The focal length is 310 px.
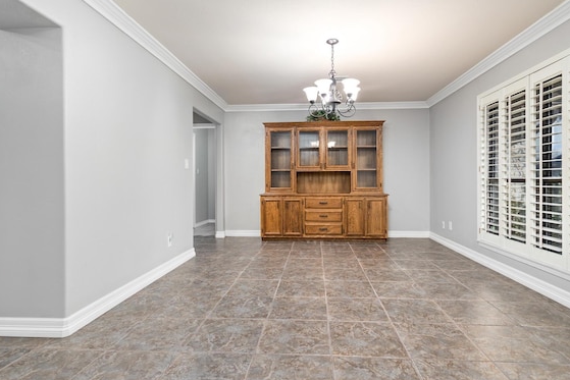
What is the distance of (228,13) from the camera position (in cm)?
271

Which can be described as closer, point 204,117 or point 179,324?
point 179,324

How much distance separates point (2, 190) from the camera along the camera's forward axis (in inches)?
84.9

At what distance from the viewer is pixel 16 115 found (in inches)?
84.8

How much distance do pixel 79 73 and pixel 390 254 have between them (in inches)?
157

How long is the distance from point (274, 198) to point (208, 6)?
11.0 ft

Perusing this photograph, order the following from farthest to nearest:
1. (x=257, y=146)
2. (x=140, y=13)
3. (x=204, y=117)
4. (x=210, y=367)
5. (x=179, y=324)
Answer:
1. (x=257, y=146)
2. (x=204, y=117)
3. (x=140, y=13)
4. (x=179, y=324)
5. (x=210, y=367)

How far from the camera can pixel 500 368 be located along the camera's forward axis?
161 cm

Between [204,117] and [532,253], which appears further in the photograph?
[204,117]

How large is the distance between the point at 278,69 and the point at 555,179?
3.14 metres

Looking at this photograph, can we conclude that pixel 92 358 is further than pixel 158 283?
No

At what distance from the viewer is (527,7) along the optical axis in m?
2.51

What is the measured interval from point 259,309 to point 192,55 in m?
2.84

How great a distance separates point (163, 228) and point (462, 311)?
9.84 ft

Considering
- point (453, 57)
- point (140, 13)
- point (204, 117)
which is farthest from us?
point (204, 117)

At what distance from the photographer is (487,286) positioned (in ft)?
9.58

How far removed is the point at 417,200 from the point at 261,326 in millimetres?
4439

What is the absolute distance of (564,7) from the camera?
8.03 ft

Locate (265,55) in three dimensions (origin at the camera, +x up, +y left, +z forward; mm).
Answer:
(1526, 212, 3570)

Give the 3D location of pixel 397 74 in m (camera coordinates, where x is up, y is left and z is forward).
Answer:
(1.57, -1.54, 4.20)

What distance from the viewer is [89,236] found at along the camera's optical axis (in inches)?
93.2

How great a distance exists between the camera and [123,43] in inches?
112

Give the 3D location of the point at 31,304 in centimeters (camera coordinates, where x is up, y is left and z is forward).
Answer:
(-76, 168, 215)
